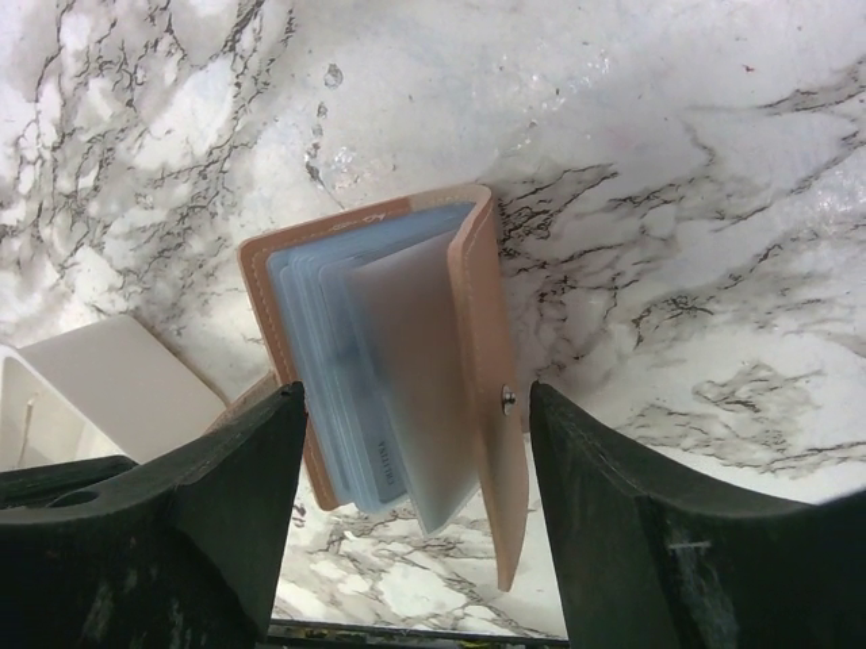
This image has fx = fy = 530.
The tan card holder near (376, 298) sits 1.2 inches from the gripper's fingertips.
